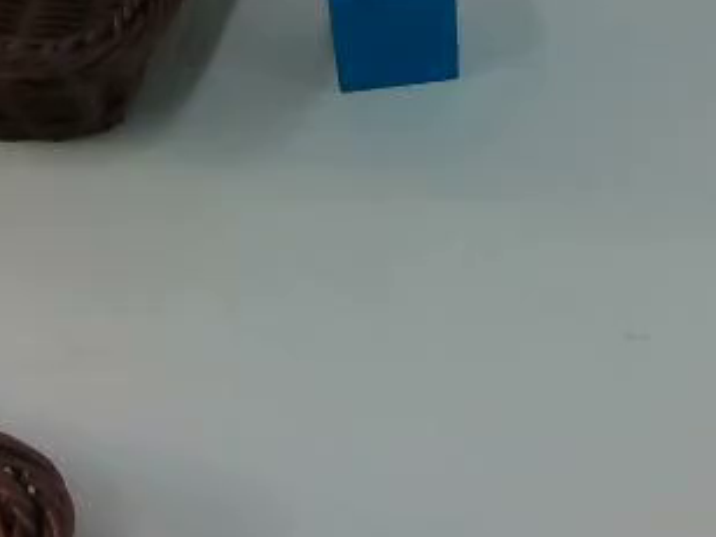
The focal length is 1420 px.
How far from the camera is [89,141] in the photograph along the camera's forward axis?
1.887 ft

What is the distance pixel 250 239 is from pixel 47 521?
176 mm

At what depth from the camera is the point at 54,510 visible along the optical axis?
384 millimetres

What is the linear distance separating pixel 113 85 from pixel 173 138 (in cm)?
3.9

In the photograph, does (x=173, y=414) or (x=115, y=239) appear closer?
(x=173, y=414)

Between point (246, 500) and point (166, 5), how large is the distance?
20.0 centimetres

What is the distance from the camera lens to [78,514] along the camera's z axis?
460 millimetres

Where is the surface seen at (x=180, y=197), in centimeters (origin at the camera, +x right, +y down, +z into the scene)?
(-6.8, -2.7, 55.1)

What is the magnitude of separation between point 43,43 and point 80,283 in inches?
3.43

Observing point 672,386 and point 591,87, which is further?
point 591,87

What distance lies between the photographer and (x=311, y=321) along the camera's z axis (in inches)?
19.89

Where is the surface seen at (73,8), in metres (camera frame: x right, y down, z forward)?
(-0.119, -0.109, 0.607)

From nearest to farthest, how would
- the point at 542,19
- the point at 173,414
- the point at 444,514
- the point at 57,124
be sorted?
the point at 444,514 < the point at 173,414 < the point at 57,124 < the point at 542,19

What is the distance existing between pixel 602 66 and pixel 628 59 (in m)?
0.012

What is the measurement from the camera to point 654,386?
474 millimetres

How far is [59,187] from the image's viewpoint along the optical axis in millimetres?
559

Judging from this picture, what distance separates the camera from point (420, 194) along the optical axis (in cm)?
54.1

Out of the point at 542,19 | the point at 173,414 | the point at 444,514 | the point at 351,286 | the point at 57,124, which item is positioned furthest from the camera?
the point at 542,19

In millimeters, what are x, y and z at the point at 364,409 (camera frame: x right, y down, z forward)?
(2, 48, 477)

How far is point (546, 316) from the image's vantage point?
19.57 inches

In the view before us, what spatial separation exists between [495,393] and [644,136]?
0.453 feet

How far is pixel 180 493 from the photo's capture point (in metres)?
0.461

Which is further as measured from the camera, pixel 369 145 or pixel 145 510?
pixel 369 145
